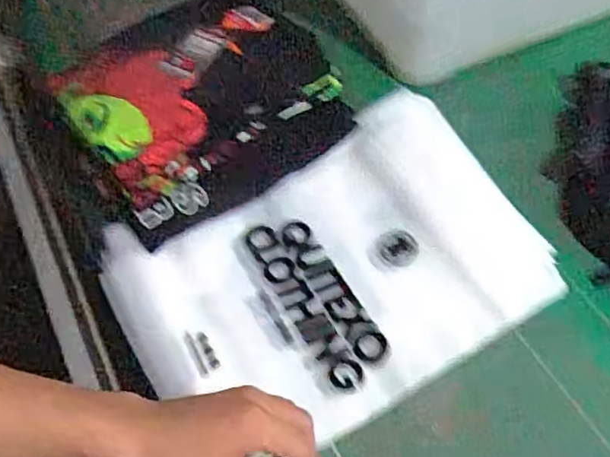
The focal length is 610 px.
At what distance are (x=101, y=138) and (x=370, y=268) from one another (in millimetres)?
308

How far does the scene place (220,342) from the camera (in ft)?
1.92

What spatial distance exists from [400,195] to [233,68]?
23.8cm

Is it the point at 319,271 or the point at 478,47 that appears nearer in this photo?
the point at 319,271

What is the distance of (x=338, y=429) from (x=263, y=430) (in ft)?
0.40

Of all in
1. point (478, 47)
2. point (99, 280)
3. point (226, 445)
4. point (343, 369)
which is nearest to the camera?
point (226, 445)

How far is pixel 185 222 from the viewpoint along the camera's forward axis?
643 millimetres

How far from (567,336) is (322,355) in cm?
25.7

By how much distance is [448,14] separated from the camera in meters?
0.93

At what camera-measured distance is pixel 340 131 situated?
2.269 ft

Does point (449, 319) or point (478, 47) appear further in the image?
point (478, 47)

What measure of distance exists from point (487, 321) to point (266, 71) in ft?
1.18

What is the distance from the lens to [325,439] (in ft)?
1.75

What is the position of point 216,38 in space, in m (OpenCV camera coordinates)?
(-0.106, -0.228, 0.706)

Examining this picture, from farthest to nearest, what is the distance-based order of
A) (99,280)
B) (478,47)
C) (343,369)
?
(478,47), (99,280), (343,369)

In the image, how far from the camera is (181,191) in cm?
63.8

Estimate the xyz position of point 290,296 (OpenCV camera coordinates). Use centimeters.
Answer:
(-1.6, 6.6, 61.7)

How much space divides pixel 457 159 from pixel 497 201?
0.06m

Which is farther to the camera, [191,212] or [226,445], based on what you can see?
[191,212]

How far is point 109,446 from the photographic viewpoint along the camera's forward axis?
0.42 metres

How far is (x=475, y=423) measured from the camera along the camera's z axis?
58.4 cm

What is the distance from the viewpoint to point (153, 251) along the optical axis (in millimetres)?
629

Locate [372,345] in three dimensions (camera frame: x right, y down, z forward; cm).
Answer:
(6.3, 10.9, 58.3)
